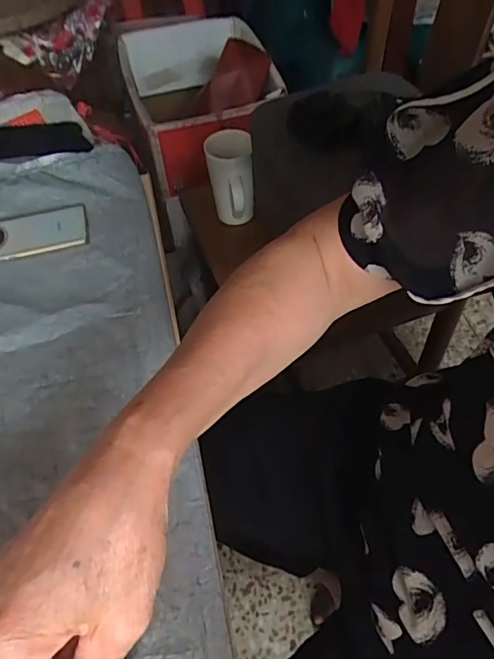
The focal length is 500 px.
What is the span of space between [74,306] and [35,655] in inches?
16.11

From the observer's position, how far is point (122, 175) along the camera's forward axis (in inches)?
27.17

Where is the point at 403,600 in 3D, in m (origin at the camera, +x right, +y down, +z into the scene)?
(0.120, 0.206, 0.378)

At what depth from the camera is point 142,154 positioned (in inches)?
47.18

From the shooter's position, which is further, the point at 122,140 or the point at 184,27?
the point at 184,27

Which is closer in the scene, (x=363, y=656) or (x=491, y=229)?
(x=491, y=229)

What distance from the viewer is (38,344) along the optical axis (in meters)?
0.531

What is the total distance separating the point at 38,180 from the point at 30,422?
38.1 cm

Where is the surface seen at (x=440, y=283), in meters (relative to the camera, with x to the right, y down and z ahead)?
(0.125, -0.030, 0.322)

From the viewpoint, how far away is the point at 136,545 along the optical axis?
21.3 cm

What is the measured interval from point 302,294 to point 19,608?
23.0 centimetres

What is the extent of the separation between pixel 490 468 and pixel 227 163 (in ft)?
2.076

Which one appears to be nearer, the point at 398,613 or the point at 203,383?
the point at 203,383

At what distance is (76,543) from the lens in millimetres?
204

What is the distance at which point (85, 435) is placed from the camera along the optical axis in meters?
0.466

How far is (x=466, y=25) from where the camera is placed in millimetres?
701

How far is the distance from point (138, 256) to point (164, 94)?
131.2 centimetres

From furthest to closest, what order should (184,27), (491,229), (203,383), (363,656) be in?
(184,27) > (363,656) > (491,229) > (203,383)

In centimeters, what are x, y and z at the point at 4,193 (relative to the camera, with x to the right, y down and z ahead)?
(-33.4, -18.8, 68.4)

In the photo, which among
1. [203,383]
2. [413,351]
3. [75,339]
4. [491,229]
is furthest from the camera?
[413,351]

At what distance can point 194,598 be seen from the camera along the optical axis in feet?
1.238

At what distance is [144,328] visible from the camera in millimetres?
537

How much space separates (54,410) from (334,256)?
12.25 inches
